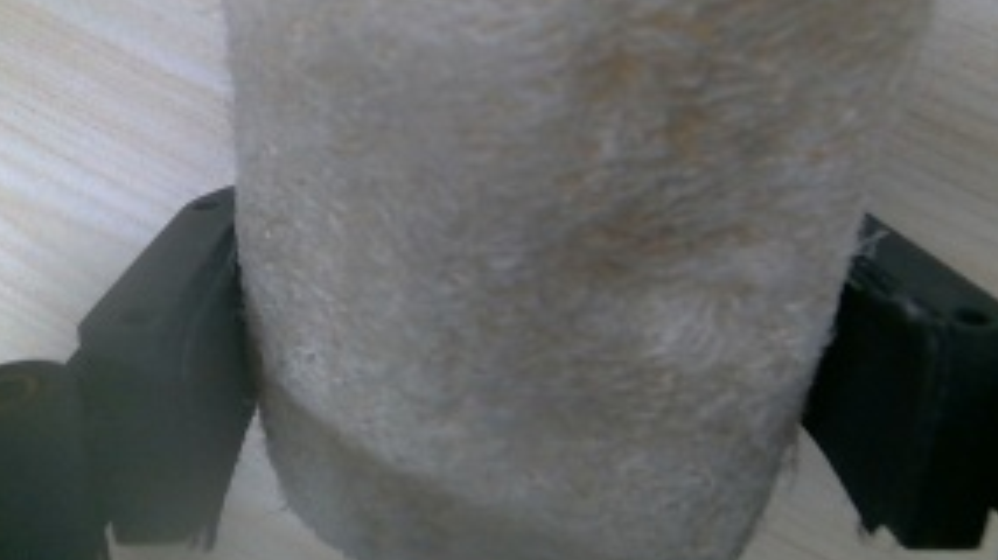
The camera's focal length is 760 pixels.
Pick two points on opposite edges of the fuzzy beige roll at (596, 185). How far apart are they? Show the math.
Actual size ≈ 5.4 cm
Edge pixels: (236, 185), (863, 185)
Size in the image = 863 - 236 = 627 px
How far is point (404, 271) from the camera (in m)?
0.061
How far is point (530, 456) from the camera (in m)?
0.067
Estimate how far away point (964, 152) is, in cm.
10.4
